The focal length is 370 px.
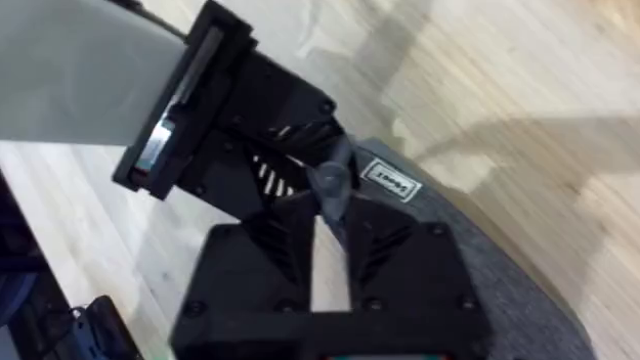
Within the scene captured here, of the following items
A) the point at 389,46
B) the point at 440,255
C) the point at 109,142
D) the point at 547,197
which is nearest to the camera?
the point at 440,255

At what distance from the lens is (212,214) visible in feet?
1.214

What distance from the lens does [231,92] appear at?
0.613 ft

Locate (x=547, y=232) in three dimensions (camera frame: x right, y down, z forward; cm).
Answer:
(15.3, 3.6, 24.9)

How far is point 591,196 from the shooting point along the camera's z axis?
23.8 centimetres

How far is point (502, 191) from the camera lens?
26.0 cm

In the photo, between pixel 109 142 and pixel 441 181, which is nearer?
pixel 109 142

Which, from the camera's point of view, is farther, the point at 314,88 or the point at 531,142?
the point at 531,142

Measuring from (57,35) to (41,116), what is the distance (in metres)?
0.029

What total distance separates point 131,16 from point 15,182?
0.496m

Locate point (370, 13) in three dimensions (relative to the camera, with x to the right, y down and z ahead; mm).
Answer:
(40, -133, 296)

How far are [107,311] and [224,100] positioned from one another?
362 millimetres

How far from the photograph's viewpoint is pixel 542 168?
9.81 inches

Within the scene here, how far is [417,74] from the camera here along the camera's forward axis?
28.2 centimetres

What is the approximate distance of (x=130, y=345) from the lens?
1.377 feet

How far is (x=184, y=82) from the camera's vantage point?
175 mm

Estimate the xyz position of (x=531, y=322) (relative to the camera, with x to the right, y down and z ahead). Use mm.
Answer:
(118, 80, 207)

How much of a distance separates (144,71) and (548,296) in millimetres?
254

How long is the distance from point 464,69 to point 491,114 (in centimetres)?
3.8

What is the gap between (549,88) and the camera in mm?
246

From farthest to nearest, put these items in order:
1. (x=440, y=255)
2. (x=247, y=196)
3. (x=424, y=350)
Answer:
1. (x=247, y=196)
2. (x=440, y=255)
3. (x=424, y=350)

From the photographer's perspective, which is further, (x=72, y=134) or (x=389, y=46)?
(x=389, y=46)

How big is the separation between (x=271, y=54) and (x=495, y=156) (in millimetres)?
206
